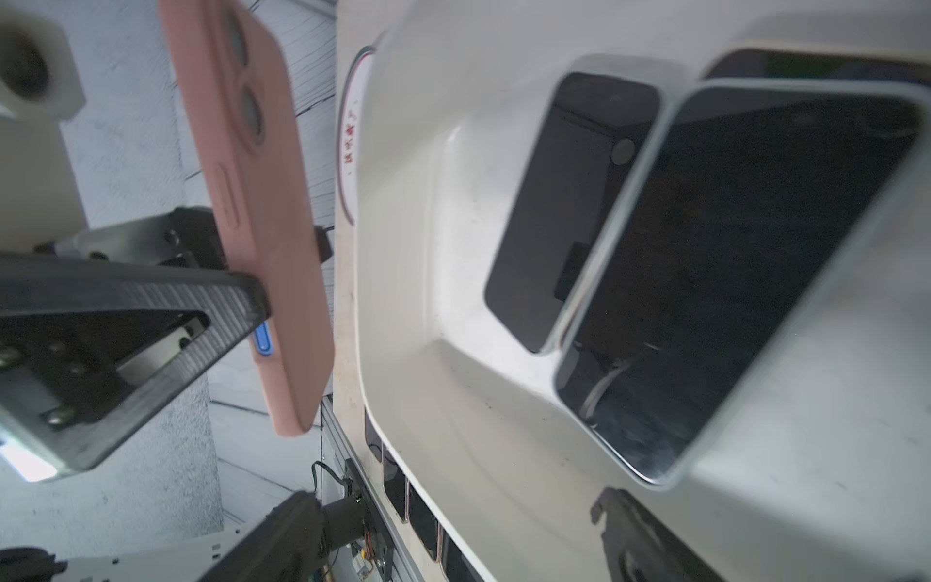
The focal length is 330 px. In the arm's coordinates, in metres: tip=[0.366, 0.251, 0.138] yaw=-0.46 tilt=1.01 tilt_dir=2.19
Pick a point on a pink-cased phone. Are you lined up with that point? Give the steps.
Pink-cased phone: at (228, 59)
Where the gripper would land if lowered vertically: (633, 418)
Gap right in the image ≈ -0.049 m
Gap up in the image ≈ 0.119 m
Image right, in the arm's axes = (cos(yaw), sin(yaw)) = (cos(-0.46), sin(-0.46)) = (0.896, -0.444)
Image up, in the arm's axes = (-sin(yaw), cos(yaw)) = (0.444, 0.896)
Move = gap right · image right + gap up · image up = -0.049 · (0.896, -0.444) + 0.119 · (0.444, 0.896) = (0.009, 0.128) m
Target = tip + move = (0.366, 0.251) + (0.009, 0.128) = (0.375, 0.379) m
Distance to move = √(0.009² + 0.128²) = 0.128 m
Lined up (within 0.02 m)? 0.128 ≥ 0.02, so no
